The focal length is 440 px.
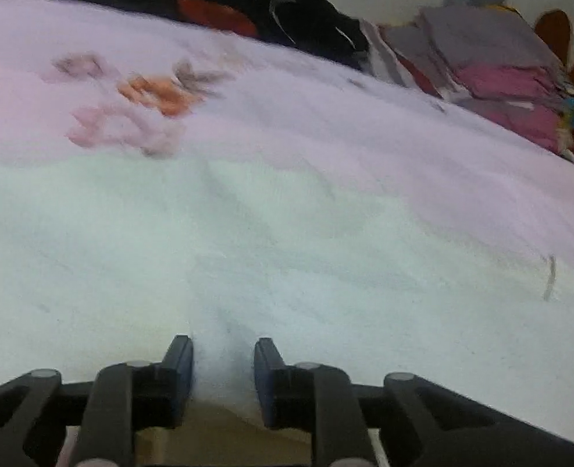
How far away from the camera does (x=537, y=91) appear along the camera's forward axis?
119.7 centimetres

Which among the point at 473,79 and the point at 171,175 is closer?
the point at 171,175

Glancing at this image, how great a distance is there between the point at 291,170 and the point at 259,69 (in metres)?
0.134

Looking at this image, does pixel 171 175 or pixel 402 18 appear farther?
pixel 402 18

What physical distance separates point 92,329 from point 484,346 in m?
0.202

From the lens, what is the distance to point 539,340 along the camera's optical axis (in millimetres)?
241

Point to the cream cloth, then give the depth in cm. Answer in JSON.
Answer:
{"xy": [97, 256], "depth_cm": 18.1}

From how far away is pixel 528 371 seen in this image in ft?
0.720

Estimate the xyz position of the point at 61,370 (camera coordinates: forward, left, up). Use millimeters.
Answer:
(141, 83, -52)

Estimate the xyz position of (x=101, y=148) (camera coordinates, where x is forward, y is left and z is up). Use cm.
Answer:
(22.7, 10.4, 4.9)

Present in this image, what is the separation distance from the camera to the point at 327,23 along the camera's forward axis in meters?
1.075

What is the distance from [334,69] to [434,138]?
4.99 inches

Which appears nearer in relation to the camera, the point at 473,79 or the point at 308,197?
the point at 308,197

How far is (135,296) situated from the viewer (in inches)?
6.85

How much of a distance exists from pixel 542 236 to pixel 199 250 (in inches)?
11.63

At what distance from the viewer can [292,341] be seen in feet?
0.607

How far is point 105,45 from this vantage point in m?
0.309

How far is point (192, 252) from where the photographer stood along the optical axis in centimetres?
20.0
